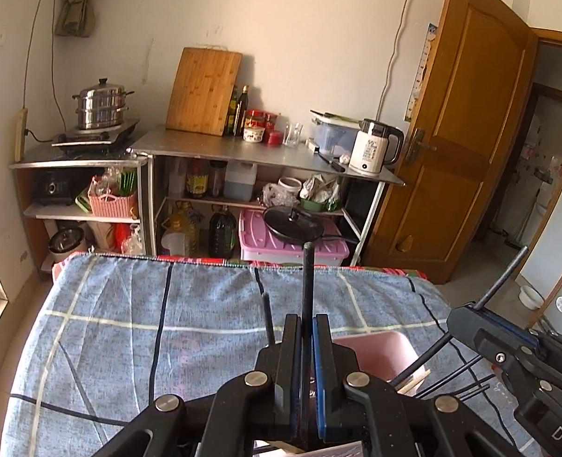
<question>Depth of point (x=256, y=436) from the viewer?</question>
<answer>0.065 m</answer>
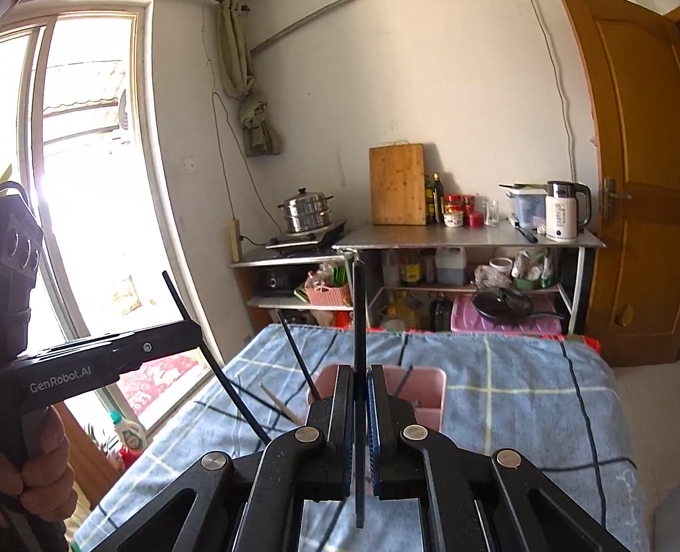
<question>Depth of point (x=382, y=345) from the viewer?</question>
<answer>0.603 m</answer>
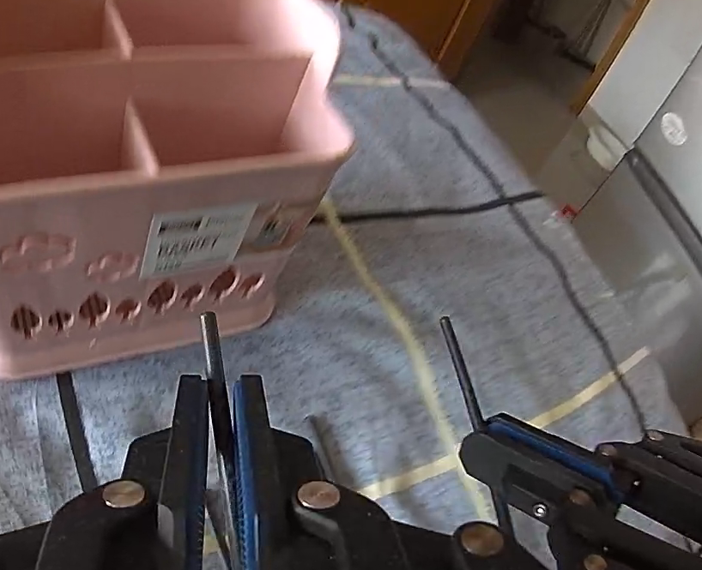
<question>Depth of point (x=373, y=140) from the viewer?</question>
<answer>0.381 m</answer>
